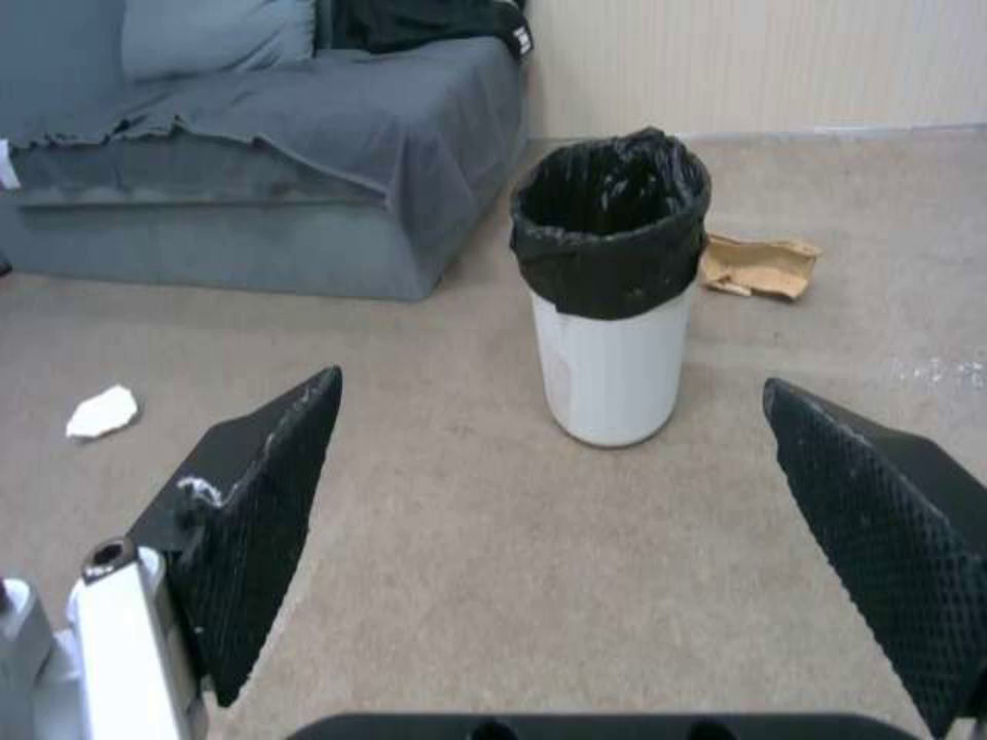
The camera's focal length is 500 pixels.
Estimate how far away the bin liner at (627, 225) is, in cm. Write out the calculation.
Actual size ≈ 22.9 cm
Opposite edges: (513, 250), (708, 208)
Size in pixels = √((708 - 513)² + (250 - 208)²) = 199 px
Distance = focal length × actual size / size in pixels = 500 × 22.9 / 199 = 57.5 cm
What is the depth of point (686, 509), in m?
0.626
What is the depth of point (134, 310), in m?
1.226
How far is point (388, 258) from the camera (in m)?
1.037
